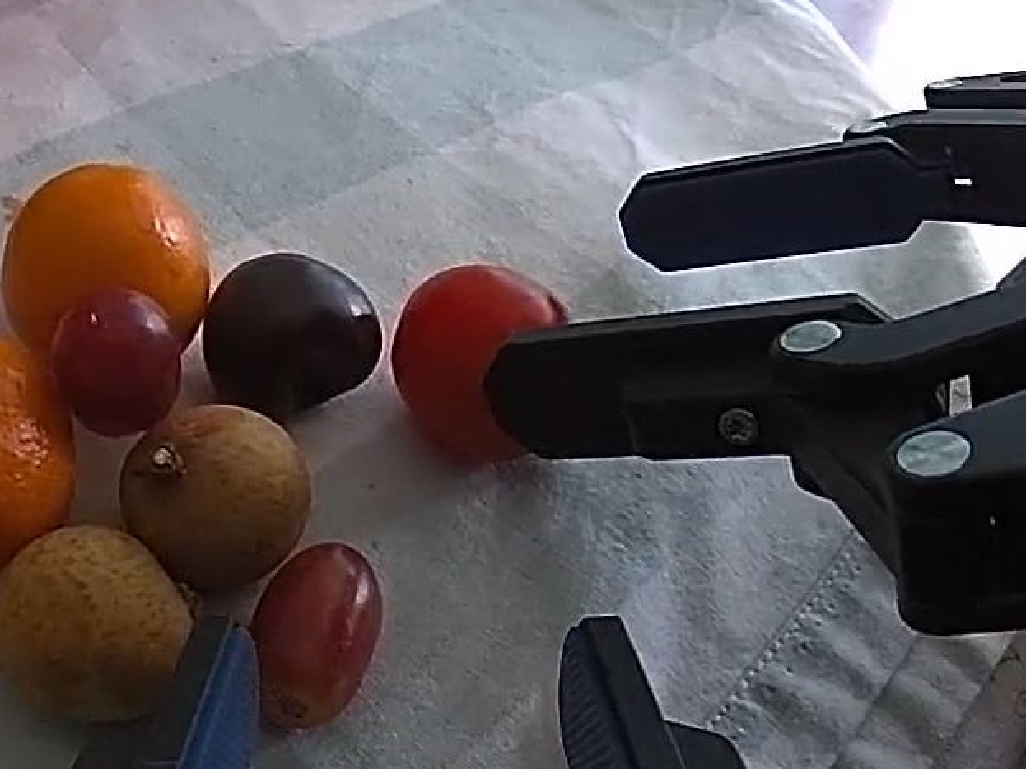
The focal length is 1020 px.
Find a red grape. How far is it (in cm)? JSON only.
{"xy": [320, 631], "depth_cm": 13.3}
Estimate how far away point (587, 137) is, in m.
0.247
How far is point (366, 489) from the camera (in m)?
0.168
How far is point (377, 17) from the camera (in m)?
0.274
